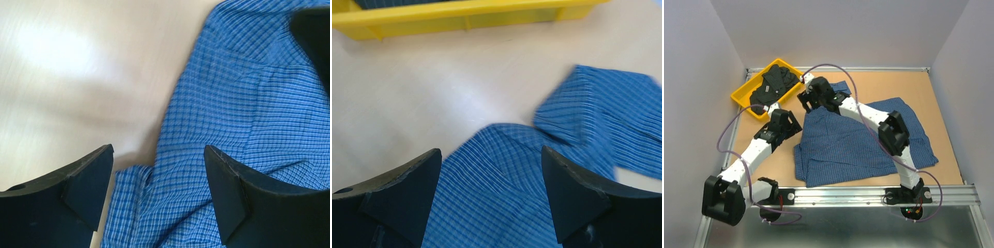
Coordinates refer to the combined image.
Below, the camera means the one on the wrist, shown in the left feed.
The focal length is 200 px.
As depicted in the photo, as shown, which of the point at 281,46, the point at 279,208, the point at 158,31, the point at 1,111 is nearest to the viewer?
the point at 279,208

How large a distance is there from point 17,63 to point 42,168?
100 millimetres

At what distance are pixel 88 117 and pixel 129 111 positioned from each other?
42 mm

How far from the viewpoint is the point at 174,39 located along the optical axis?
0.223 meters

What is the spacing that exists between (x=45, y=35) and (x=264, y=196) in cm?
21.0

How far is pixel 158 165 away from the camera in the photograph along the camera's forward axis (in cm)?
21.8

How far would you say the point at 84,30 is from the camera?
0.623 ft

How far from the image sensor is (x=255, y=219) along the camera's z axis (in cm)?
6.7

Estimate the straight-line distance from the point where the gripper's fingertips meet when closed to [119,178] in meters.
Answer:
0.089

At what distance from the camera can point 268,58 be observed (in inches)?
10.50

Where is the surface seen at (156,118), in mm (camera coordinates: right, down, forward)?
(-11, -10, 233)

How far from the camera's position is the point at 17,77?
0.178m

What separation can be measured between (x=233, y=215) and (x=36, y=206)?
0.077 m

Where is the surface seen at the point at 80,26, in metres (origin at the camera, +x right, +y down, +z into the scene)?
(-0.081, -0.095, 0.188)

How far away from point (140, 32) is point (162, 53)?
0.031 metres

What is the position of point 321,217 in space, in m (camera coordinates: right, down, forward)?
(0.034, 0.020, 0.043)

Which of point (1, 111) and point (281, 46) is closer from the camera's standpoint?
point (1, 111)

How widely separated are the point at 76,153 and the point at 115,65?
9.9 centimetres

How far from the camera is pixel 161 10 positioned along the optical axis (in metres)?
0.212

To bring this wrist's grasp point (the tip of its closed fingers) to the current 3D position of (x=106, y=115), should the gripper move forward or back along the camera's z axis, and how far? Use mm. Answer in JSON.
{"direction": "forward", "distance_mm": 63}

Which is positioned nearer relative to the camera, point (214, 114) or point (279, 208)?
point (279, 208)

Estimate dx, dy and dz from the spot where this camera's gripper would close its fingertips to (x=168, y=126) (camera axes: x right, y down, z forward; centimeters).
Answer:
(0.8, -1.7, 7.4)

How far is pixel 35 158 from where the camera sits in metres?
0.196

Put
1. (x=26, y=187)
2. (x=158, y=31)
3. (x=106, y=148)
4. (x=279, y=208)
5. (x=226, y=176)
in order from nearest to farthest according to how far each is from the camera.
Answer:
(x=279, y=208) → (x=26, y=187) → (x=226, y=176) → (x=106, y=148) → (x=158, y=31)

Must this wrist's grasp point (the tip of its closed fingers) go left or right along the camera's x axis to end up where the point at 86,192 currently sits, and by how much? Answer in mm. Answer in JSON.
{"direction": "left", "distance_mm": 35}

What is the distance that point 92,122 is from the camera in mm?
208
